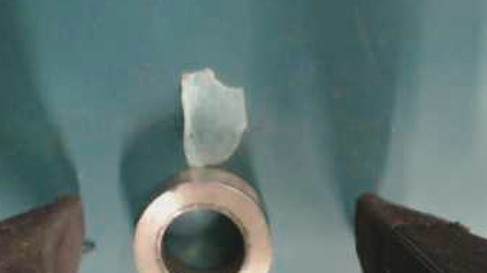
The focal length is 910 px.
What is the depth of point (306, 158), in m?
0.17
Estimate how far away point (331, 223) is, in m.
0.17
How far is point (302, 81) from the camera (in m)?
0.17
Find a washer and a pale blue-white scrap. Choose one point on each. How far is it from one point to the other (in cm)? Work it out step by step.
Washer: pixel (204, 240), depth ≈ 17.2 cm
Pale blue-white scrap: pixel (210, 118), depth ≈ 16.7 cm
Gap across the image ≈ 2.3 cm
Depth gap = 17.2 − 16.7 = 0.5 cm
Distance = √(gap across the image² + depth gap²) = √(2.3² + 0.5²) = 2.4 cm
